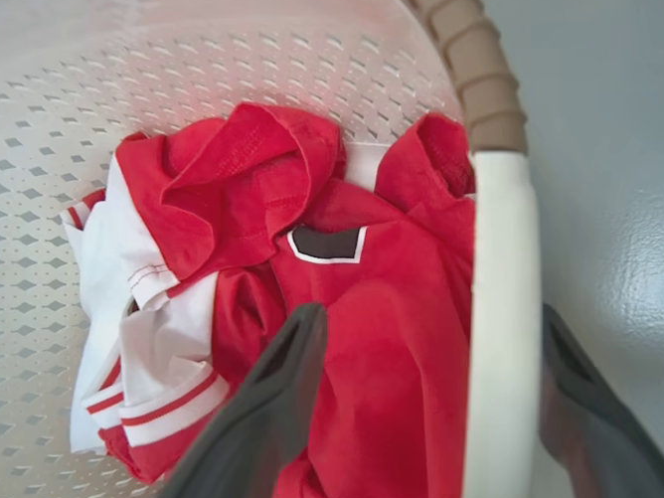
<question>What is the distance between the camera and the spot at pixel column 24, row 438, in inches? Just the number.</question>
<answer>10.3</answer>
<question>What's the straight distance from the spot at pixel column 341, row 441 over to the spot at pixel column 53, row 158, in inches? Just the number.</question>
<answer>7.9</answer>
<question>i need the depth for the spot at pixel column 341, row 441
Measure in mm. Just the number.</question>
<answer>157</answer>
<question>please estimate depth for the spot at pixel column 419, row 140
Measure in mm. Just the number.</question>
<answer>176</answer>
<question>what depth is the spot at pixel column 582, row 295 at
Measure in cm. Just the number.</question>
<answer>18.7</answer>
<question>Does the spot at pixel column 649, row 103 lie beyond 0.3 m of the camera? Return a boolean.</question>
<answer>false</answer>
